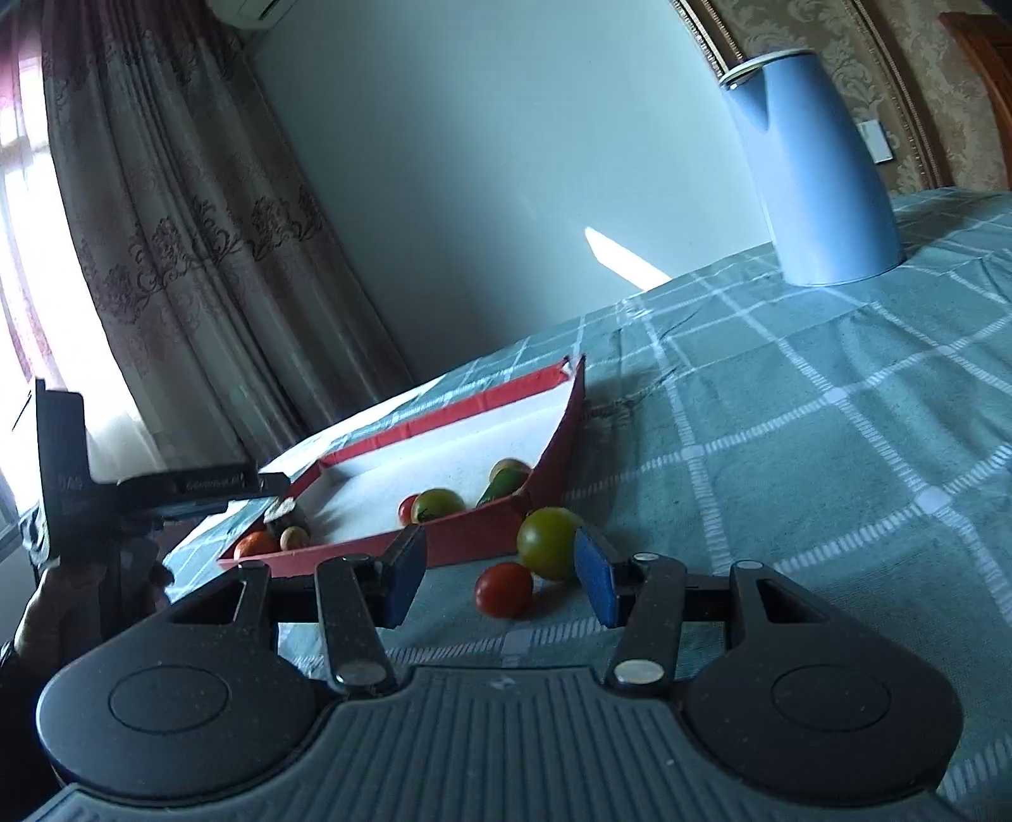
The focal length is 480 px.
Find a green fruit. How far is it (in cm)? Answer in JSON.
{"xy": [546, 535], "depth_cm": 20.1}
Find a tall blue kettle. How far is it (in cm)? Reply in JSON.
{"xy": [830, 220], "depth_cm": 32.7}
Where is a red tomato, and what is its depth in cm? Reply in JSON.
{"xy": [504, 589], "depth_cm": 19.5}
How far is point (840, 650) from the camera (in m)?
0.051
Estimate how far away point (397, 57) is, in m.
1.042
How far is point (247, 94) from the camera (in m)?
1.189
